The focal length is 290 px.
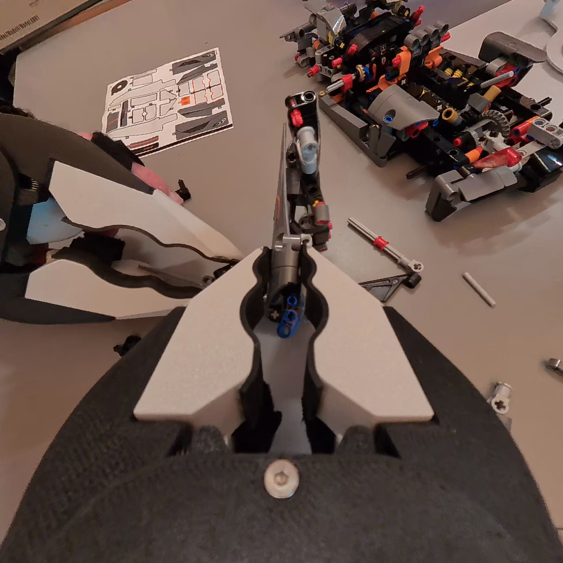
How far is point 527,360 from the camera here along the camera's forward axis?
0.157m

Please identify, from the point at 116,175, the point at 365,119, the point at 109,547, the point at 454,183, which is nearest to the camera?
the point at 109,547

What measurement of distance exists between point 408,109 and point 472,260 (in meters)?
0.108

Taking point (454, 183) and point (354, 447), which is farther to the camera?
point (454, 183)

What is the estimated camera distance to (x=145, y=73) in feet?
1.207

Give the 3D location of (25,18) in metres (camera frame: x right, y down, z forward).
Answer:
(-0.391, -0.403, 0.447)

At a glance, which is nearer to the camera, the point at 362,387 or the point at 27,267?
the point at 362,387

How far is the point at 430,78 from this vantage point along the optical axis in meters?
0.215

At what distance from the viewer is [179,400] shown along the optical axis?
0.066 meters

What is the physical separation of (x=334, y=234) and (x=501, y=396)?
0.444ft

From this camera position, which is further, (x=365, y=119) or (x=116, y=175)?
(x=365, y=119)

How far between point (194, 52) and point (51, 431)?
0.427 meters

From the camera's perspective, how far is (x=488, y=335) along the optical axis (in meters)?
0.166

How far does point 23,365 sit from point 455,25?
49.3 centimetres

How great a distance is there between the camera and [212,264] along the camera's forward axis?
226mm

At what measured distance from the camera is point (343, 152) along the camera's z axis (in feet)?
0.811

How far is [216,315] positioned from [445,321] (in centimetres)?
14.6

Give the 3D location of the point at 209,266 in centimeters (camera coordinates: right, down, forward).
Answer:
(-5.5, -1.1, 22.5)

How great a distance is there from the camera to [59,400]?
0.202m

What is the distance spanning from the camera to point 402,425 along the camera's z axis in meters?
0.062

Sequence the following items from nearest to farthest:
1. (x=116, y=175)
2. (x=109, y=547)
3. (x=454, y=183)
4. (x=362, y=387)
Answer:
(x=109, y=547)
(x=362, y=387)
(x=116, y=175)
(x=454, y=183)

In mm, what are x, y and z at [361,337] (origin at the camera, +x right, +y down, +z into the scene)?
(23, 16, 82)
